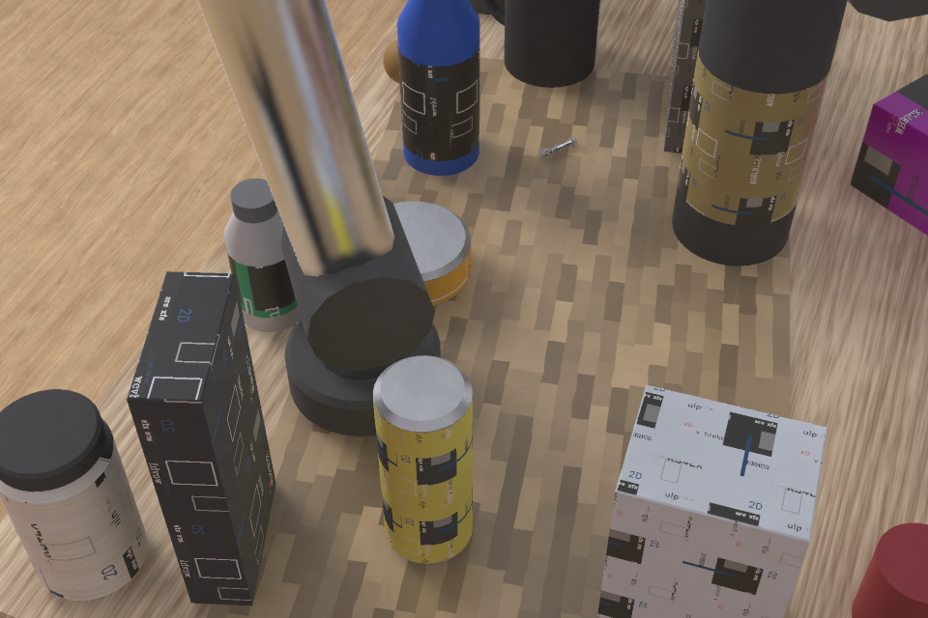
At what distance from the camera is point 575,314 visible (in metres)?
0.875

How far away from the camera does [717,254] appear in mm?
904

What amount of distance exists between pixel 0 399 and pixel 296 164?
1438 mm

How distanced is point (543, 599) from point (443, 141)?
0.389 metres

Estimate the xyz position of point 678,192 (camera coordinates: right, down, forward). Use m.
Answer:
(0.159, -0.086, 0.912)

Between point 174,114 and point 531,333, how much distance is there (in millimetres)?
1732

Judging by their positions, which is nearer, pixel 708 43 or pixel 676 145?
pixel 708 43

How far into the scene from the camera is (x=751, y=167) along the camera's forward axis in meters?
0.841

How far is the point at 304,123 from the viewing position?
633mm

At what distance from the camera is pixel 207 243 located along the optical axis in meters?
2.169

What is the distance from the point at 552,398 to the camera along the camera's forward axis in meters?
0.821

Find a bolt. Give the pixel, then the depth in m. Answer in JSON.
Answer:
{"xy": [558, 147], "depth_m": 0.997}

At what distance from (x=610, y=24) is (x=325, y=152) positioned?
554 mm

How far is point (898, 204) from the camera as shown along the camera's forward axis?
37.02 inches

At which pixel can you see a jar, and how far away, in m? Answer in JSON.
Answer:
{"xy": [69, 494], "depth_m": 0.645}

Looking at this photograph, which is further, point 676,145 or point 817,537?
point 676,145

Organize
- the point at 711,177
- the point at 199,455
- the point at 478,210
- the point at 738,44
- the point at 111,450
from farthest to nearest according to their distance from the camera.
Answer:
1. the point at 478,210
2. the point at 711,177
3. the point at 738,44
4. the point at 111,450
5. the point at 199,455

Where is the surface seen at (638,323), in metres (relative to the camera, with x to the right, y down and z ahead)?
(0.123, 0.011, 0.868)

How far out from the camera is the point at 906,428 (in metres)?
0.804
